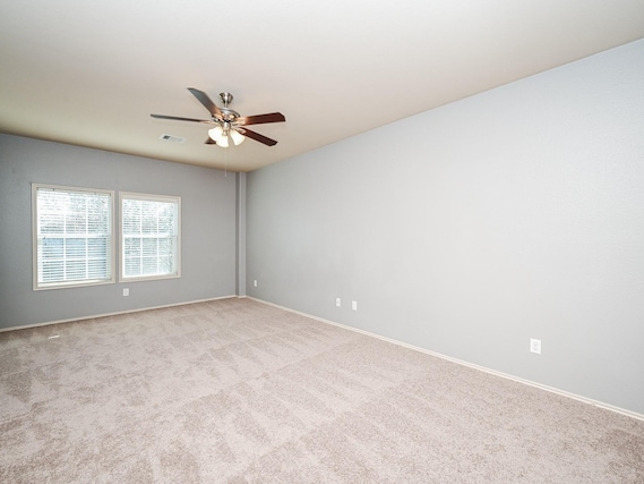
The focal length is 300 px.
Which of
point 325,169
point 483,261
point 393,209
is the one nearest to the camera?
point 483,261

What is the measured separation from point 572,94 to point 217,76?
9.72 ft

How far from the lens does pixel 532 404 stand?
7.39 feet

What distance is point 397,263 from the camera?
3.61 metres

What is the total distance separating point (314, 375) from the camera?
280 centimetres

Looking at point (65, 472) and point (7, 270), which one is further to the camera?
point (7, 270)

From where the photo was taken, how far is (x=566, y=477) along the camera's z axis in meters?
1.56

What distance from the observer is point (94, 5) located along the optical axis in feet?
6.11

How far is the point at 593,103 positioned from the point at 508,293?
1.66 metres

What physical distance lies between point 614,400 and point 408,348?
177cm

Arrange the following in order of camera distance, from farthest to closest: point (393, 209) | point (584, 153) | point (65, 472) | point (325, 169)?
point (325, 169) > point (393, 209) > point (584, 153) > point (65, 472)

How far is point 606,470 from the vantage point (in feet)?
5.25

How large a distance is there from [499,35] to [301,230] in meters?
3.65

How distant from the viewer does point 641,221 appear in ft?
6.62

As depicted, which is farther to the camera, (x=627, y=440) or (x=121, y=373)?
(x=121, y=373)

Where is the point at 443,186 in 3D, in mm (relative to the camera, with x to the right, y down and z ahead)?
(1325, -605, 3153)

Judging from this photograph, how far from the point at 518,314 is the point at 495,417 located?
0.97 metres

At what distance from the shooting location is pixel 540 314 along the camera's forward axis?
2491 millimetres

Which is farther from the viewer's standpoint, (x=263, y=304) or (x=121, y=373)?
(x=263, y=304)

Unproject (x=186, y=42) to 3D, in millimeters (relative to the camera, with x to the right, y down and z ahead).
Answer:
(-975, -1443, 2186)

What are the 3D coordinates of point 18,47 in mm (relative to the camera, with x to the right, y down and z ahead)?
(-2235, -1442, 2295)

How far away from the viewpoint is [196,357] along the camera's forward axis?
10.8 feet

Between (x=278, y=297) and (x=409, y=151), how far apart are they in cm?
350
